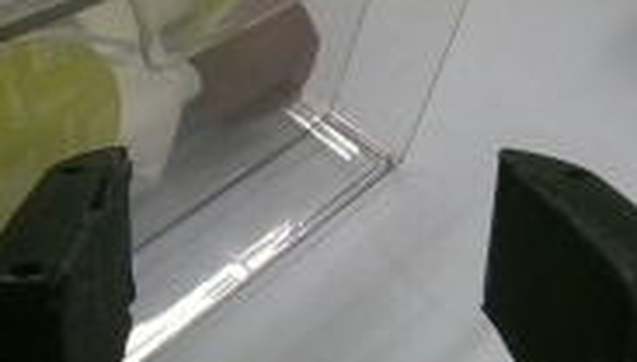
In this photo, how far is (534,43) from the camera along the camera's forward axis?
31.4cm

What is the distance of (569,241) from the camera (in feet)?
0.28

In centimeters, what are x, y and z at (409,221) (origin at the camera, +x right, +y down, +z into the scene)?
(2.6, 1.2, 23.2)

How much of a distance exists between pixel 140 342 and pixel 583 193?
0.409 ft

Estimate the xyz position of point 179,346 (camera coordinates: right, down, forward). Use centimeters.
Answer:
(-3.5, 4.1, 18.6)

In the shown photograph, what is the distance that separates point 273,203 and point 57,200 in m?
0.14

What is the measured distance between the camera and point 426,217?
234mm

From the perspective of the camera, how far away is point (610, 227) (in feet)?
0.27

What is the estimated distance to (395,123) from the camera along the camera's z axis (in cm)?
23.7

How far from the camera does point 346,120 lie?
0.24 m

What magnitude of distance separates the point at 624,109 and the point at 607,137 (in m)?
0.02

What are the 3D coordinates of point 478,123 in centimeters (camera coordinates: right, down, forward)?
(5.5, -2.0, 27.1)

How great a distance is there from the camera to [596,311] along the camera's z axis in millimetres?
80

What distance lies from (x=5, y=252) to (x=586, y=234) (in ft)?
0.19

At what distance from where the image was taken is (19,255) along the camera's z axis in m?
0.07

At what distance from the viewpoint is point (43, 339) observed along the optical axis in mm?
68
